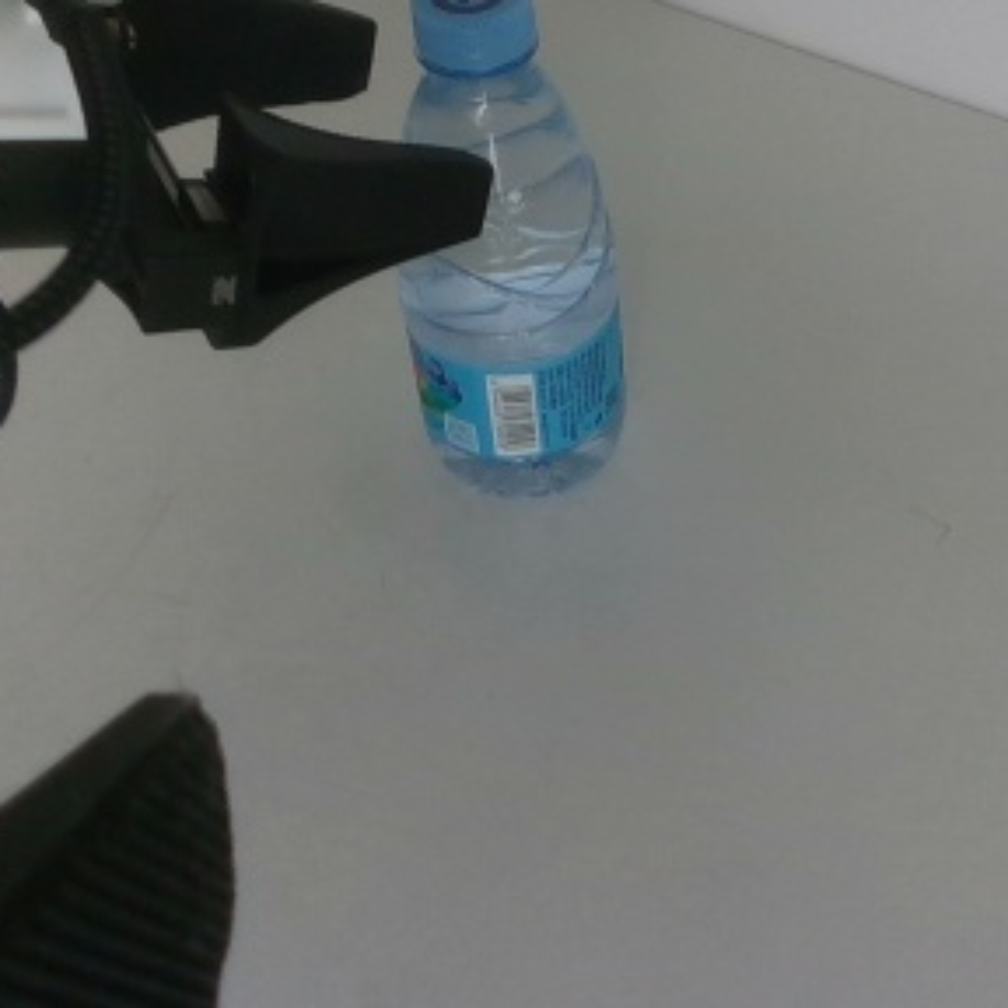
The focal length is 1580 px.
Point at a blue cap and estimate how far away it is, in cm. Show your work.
Position in the image: (470, 5)
Opposite edges: (414, 22), (533, 22)
Apparent size = 533 - 414 = 119 px
Physical size ≈ 3.0 cm
Distance from the camera = focal length * physical size / apparent size = 1580 * 3.0 / 119 = 39.8 cm
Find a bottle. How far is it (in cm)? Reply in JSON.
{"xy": [509, 295], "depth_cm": 43.9}
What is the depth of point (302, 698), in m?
0.442
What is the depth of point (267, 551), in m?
0.484
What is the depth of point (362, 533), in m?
0.488
